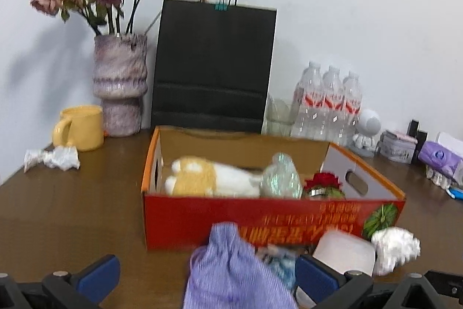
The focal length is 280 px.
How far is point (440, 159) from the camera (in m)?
0.558
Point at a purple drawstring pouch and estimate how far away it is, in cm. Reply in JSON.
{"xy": [231, 285], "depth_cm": 23.0}
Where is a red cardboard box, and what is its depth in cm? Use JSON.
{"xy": [246, 222], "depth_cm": 27.5}
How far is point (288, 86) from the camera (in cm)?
69.3
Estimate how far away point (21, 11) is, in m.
0.537
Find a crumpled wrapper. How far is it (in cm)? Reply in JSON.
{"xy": [52, 159], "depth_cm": 44.2}
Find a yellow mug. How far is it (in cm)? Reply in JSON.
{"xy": [80, 128], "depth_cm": 50.1}
